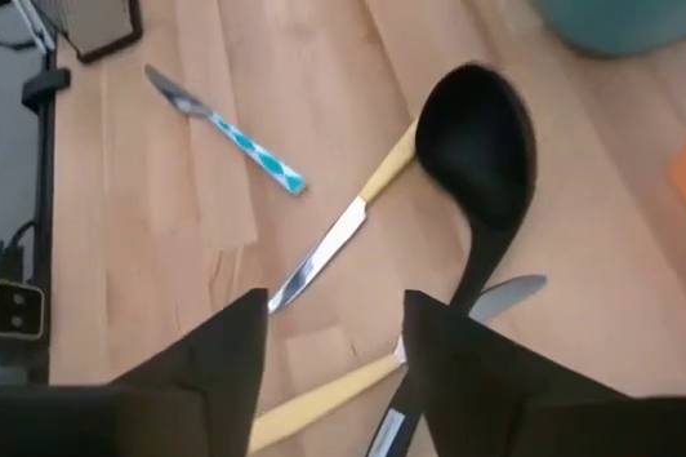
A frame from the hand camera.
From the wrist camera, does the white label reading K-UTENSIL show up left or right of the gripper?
right

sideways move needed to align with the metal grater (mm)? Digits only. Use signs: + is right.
-218

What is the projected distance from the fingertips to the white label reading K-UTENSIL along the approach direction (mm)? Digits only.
90

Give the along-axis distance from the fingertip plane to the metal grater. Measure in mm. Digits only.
371

